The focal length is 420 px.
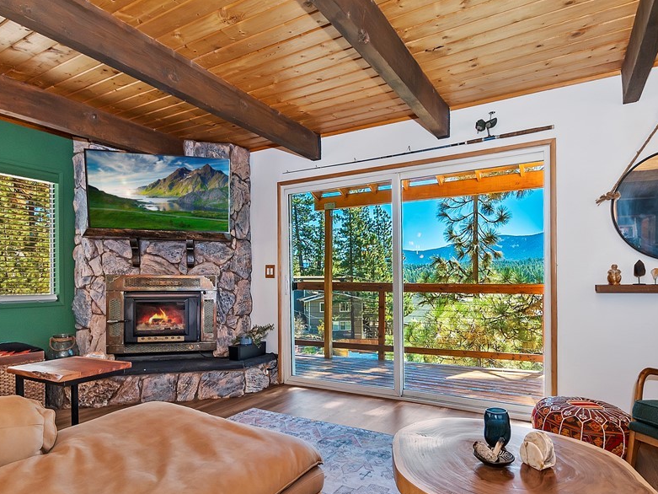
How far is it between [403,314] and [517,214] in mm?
1544

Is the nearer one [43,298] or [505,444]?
[505,444]

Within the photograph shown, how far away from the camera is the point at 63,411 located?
11.8ft

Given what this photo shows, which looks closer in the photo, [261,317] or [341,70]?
[341,70]

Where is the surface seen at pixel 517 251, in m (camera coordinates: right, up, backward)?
(1.87, -0.05, -4.17)

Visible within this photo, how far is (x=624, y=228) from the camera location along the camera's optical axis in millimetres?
3030

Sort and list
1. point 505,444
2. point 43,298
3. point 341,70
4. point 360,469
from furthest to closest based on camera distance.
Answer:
point 43,298, point 341,70, point 360,469, point 505,444

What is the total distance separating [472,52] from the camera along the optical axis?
9.29 feet

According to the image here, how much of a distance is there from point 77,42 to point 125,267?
2.40 metres

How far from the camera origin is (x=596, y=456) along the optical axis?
156cm

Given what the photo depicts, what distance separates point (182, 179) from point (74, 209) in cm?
104

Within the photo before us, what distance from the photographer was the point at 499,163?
11.8 ft

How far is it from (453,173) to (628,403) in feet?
7.33

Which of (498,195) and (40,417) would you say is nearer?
(40,417)

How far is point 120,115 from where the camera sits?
13.0ft

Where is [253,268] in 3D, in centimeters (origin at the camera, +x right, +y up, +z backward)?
(-87, -25, -490)

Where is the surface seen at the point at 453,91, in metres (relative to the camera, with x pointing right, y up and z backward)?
(1.01, 1.25, -3.47)

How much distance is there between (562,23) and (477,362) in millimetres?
3070

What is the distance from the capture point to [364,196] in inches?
171

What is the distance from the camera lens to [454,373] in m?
4.24

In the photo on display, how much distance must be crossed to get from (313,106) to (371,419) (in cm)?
269

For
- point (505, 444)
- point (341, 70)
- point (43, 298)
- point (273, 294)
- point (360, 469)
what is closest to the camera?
point (505, 444)

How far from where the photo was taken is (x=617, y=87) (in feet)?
10.2
